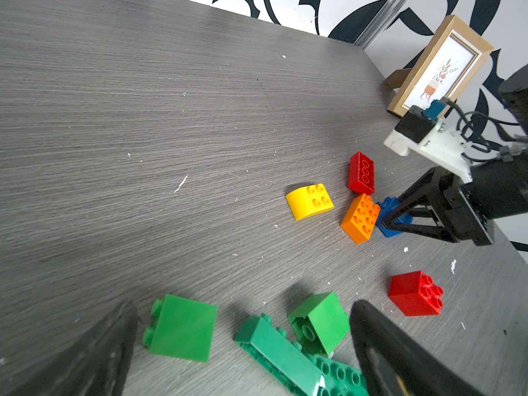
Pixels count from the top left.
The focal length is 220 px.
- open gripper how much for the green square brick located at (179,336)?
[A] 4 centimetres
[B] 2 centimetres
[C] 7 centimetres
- A
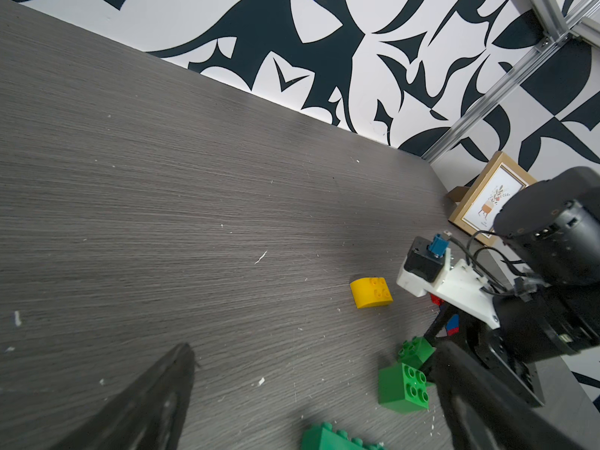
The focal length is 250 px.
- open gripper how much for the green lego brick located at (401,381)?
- 5 centimetres
